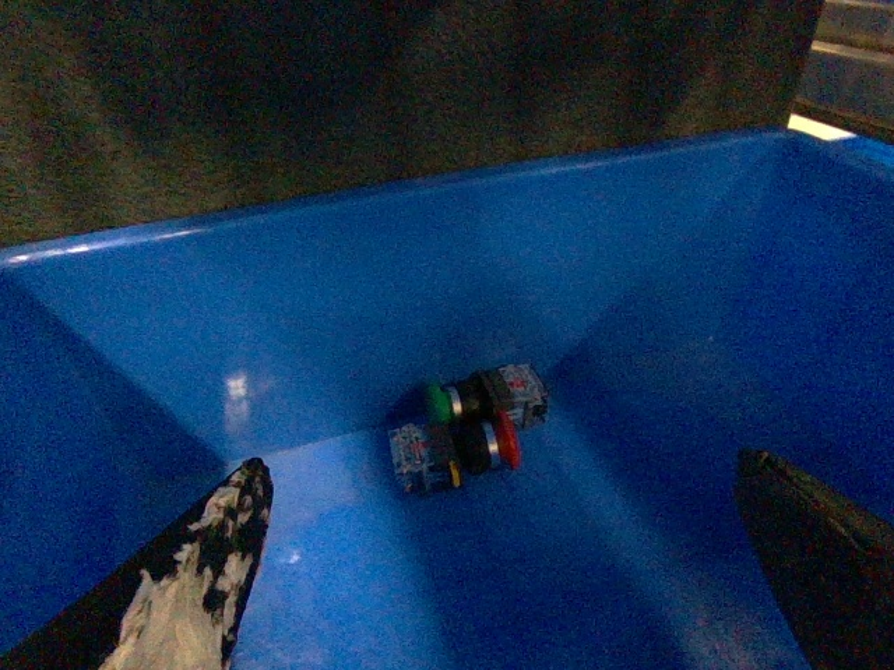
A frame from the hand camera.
> Is the deep bright-blue plastic bin @ 281,321 sitting left or right of the fingertips? Return JSON.
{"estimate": "left"}
> How far is the green-headed button @ 444,402 from the end of the gripper fingers? Use inches. Return JSON.
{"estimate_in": 9.9}
> What's the approach distance from the fingertips to the deep bright-blue plastic bin @ 281,321? Use inches. Return JSON.
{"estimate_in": 7.7}
> How far is the red mushroom-capped button @ 492,444 from my fingertips? Use inches. Return JSON.
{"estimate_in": 9.1}
